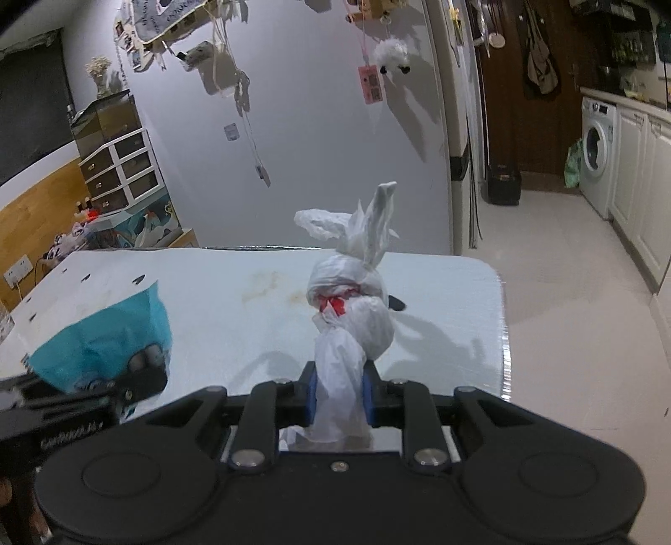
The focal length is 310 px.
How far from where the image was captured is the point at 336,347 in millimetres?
130

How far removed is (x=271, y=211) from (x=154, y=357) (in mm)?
946

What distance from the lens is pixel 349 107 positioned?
72.9cm

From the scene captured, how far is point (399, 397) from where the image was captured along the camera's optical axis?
3.69 inches

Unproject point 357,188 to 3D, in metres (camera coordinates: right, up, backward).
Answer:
(0.040, 0.299, -0.883)

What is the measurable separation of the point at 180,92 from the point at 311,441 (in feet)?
3.932

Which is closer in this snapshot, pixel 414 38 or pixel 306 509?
pixel 306 509

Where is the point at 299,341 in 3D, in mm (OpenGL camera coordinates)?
(-38, -43, -266)

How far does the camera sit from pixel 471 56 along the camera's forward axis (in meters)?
1.762

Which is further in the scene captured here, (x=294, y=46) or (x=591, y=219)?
(x=591, y=219)

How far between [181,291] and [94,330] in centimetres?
24.8

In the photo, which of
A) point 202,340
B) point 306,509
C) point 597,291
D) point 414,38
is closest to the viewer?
point 306,509

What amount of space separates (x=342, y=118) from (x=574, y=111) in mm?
2472

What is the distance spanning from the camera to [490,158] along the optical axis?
7.658 feet

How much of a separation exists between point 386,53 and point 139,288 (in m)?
0.691

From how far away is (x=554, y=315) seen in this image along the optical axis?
3.718 feet

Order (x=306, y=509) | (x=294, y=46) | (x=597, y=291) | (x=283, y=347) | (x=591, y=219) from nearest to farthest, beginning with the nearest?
1. (x=306, y=509)
2. (x=283, y=347)
3. (x=294, y=46)
4. (x=597, y=291)
5. (x=591, y=219)

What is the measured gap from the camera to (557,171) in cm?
218.1

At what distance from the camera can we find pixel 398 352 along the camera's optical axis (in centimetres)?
23.5

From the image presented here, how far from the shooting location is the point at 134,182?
1.007 metres

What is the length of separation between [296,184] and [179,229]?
2.262ft

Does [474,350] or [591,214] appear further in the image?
[591,214]

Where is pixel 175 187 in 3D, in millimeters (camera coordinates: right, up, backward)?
(-718, 442, -1144)
